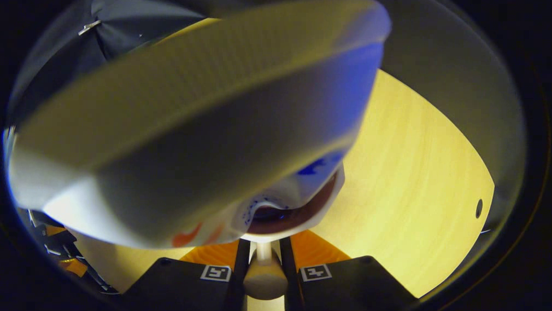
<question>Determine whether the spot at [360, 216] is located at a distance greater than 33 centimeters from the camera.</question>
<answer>no</answer>
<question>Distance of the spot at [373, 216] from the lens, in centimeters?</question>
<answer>about 17.2 centimeters</answer>
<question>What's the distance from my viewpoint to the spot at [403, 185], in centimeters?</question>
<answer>about 18.4 centimeters</answer>
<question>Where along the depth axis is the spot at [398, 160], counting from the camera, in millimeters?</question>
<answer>about 196 millimeters</answer>
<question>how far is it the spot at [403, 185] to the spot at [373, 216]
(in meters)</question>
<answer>about 0.064 meters</answer>
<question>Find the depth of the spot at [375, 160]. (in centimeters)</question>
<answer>about 19.7 centimeters</answer>
